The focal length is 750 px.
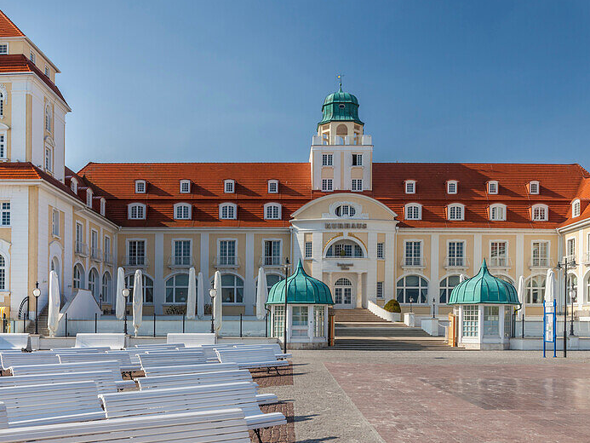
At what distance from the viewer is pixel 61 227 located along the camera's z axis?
44.0 meters

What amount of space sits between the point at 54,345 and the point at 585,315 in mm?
32912

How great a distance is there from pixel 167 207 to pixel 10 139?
16132mm

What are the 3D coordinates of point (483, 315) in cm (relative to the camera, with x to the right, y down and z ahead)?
(841, 421, 3279)

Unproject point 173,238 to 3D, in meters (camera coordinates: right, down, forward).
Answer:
(-9.03, 1.31, 56.30)

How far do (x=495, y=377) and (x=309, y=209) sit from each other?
35.4 metres

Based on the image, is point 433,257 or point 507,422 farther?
point 433,257

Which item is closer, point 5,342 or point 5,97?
point 5,342

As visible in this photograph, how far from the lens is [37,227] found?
4010 centimetres

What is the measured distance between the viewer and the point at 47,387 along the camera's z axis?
9.14 metres

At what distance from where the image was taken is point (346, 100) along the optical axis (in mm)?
59898

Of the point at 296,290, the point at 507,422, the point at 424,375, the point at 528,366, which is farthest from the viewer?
the point at 296,290

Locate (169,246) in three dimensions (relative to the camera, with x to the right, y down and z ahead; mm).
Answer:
(-9269, 1880, 56243)

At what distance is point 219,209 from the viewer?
56975 mm

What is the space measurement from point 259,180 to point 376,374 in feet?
130

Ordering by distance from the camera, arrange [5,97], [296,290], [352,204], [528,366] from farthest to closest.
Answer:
[352,204]
[5,97]
[296,290]
[528,366]

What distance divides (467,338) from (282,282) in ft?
29.3

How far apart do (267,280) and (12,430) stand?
164 feet

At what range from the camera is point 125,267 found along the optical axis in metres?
56.1

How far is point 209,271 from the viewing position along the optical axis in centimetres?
5617

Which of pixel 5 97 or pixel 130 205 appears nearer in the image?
pixel 5 97

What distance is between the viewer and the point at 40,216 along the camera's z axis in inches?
1595

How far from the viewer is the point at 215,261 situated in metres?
56.0
